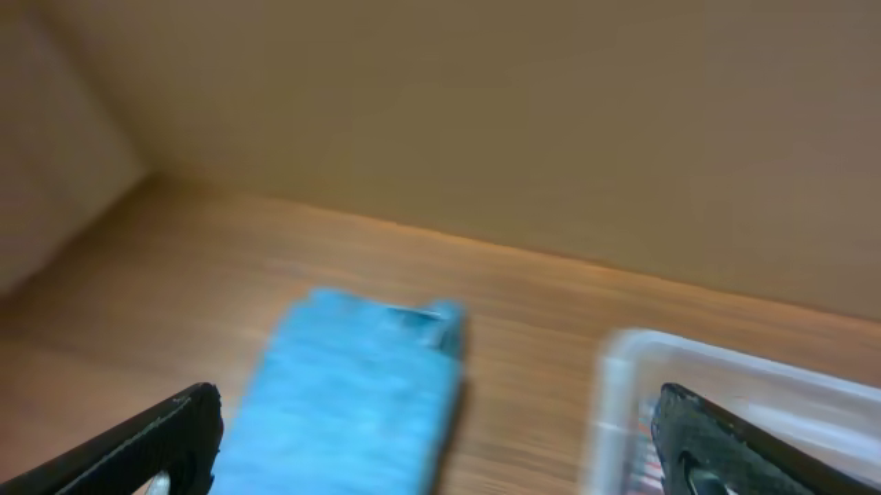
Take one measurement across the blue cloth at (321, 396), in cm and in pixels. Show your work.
True size ≈ 17.6 cm
Edge pixels: (249, 389), (450, 410)
Size in pixels = √((450 − 249)² + (410 − 389)²) = 202 px
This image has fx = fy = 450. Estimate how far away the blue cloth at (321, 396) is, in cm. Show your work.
Depth = focal length × true size ÷ size in pixels = 450 × 17.6 ÷ 202 = 39.2 cm
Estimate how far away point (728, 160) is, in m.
0.35
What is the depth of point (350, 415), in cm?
36.4
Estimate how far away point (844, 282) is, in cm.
40.6
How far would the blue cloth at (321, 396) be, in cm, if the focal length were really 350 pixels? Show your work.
Depth = focal length × true size ÷ size in pixels = 350 × 17.6 ÷ 202 = 30.5 cm
